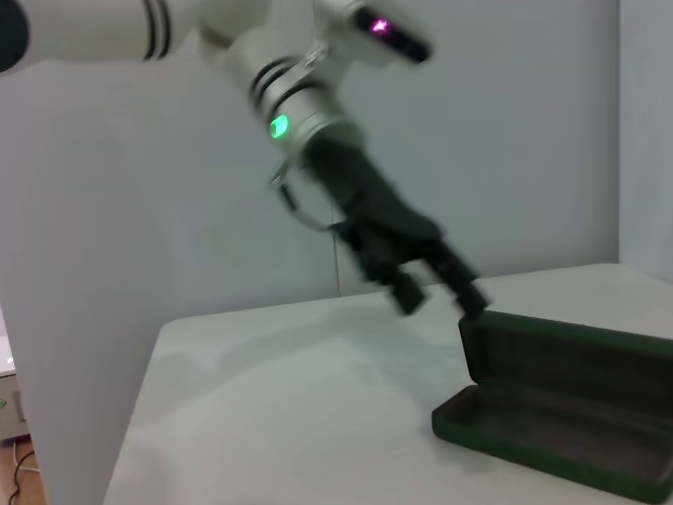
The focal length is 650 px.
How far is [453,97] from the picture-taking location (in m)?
0.736

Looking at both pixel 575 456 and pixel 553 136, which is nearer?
pixel 575 456

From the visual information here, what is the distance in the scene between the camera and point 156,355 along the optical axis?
0.626 metres

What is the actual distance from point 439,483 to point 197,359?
283 mm

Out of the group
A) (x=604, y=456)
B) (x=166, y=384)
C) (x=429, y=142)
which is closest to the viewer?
(x=604, y=456)

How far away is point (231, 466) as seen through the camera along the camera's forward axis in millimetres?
439

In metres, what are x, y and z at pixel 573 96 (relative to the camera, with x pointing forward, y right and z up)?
(0.782, 0.283, 0.186)

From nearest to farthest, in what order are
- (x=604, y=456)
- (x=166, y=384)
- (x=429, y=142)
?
(x=604, y=456)
(x=166, y=384)
(x=429, y=142)

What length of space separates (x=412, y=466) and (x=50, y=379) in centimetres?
45.3

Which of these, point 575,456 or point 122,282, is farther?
point 122,282

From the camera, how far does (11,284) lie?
0.679 meters

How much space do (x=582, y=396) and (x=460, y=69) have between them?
1.323ft

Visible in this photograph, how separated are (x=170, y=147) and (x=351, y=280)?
0.818ft

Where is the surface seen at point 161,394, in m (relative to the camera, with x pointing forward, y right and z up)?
(0.547, -0.144, -0.117)

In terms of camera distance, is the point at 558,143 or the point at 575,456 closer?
the point at 575,456

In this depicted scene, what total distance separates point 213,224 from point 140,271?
9.2 centimetres

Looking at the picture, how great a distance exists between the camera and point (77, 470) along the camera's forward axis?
0.734 meters

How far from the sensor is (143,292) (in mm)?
711

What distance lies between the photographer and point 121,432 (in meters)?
0.736

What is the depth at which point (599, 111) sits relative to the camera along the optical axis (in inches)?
31.42

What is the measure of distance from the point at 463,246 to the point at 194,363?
0.358 meters

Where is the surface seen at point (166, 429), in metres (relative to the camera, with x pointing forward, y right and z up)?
(0.490, -0.126, -0.131)

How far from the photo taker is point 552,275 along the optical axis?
0.799 meters
